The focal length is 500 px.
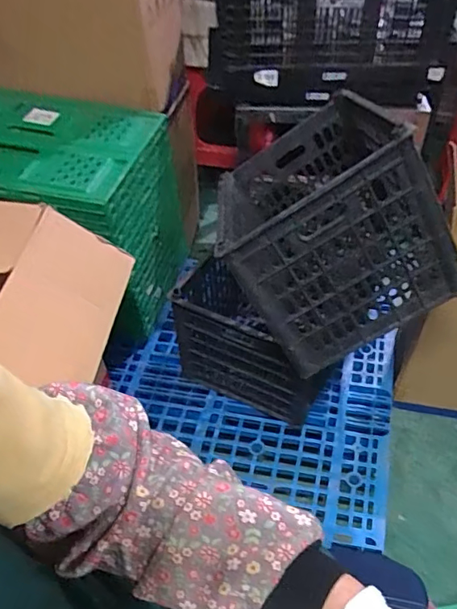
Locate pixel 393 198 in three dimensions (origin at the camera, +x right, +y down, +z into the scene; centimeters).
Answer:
(27.0, -15.9, 84.4)

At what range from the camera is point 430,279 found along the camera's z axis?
91.5cm

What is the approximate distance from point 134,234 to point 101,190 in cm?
21.1

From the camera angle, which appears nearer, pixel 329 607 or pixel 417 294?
pixel 329 607

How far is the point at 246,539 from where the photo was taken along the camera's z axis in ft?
1.01

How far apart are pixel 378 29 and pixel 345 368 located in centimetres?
85.7

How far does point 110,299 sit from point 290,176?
2.137 feet

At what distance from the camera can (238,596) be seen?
283mm

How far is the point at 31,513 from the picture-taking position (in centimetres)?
30.3

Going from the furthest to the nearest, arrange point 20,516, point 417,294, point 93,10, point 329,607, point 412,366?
point 93,10
point 412,366
point 417,294
point 20,516
point 329,607

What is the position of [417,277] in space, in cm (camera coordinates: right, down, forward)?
(34.8, -4.2, 92.4)

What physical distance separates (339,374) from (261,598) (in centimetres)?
114.5

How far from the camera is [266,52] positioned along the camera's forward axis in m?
1.45

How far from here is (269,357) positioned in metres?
1.16

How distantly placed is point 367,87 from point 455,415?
3.120 ft

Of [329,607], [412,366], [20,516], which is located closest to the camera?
[329,607]

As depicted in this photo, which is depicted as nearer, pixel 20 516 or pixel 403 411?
pixel 20 516

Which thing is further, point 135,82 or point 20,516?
point 135,82

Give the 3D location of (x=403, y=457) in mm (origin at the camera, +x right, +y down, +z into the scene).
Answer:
(499, 435, 1330)

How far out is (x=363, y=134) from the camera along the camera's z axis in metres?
1.25

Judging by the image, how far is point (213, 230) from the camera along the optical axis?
2.00 metres

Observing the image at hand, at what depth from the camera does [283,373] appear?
117.6 centimetres

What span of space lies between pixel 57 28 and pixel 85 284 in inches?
33.49
